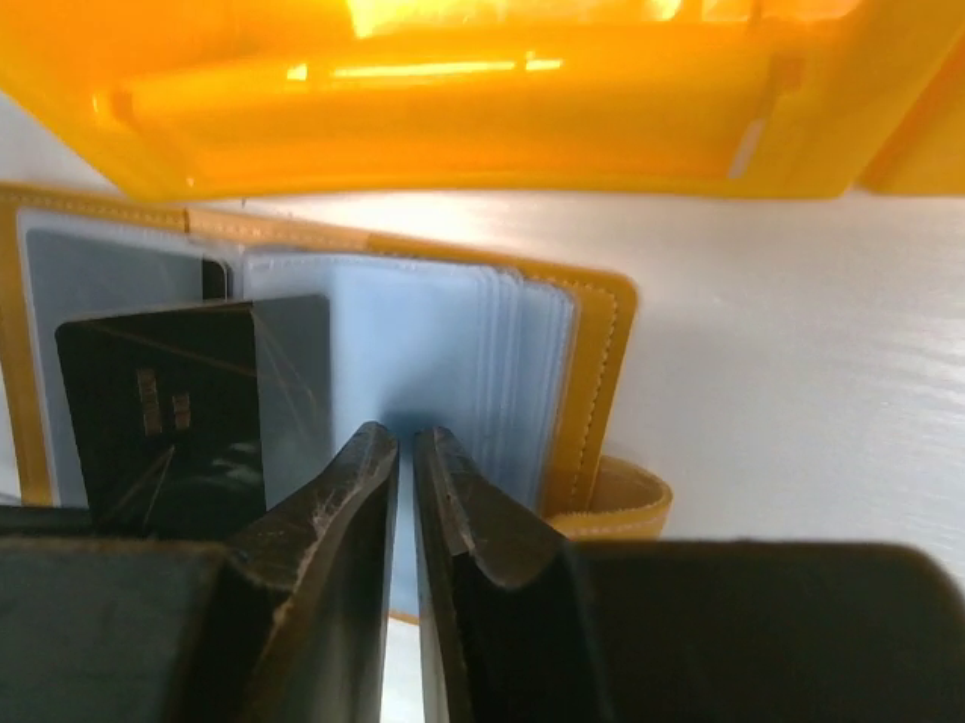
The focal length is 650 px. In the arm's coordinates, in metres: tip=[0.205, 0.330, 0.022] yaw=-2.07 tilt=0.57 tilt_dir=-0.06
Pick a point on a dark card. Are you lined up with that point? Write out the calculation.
Dark card: at (159, 366)
Spot straight below the gripper: (407, 432)
Offset right in the picture ~ -0.049 m
Offset up in the picture ~ 0.019 m
Picture right, in the arm's axes = (cos(yaw), sin(yaw)) = (cos(-2.07), sin(-2.07)) = (-0.479, -0.878)
Picture up, in the arm's axes = (-sin(yaw), cos(yaw)) = (0.878, -0.479)
Move = offset right * picture right + offset up * picture up = -0.049 * (-0.479, -0.878) + 0.019 * (0.878, -0.479) = (0.040, 0.034) m
Target = tip + move = (0.205, 0.330) + (0.040, 0.034) = (0.245, 0.364) m
Distance to move = sqrt(0.040**2 + 0.034**2) = 0.052 m
Lined up (within 0.02 m)? 0.052 >= 0.02, so no
